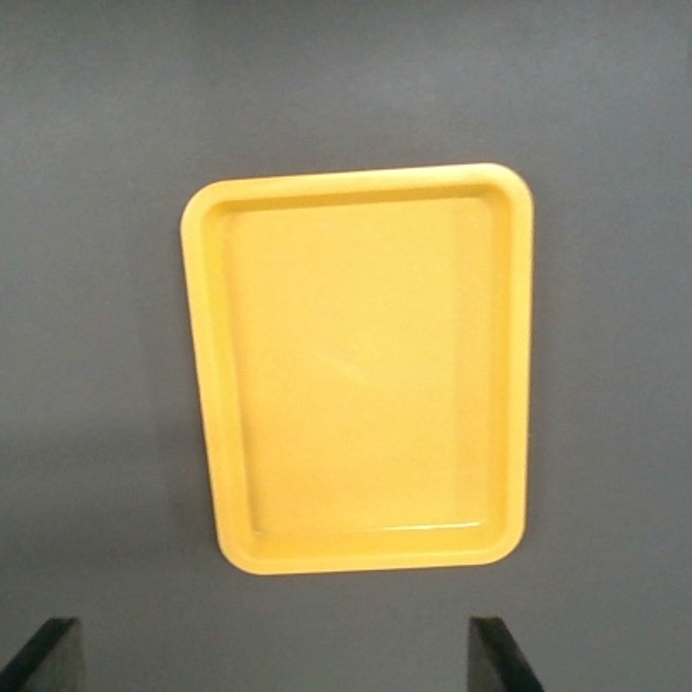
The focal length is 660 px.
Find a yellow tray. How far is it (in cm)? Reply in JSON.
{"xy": [360, 301], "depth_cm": 54.3}
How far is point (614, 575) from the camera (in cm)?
61.0
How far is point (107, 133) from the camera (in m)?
0.514
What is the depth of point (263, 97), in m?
0.502
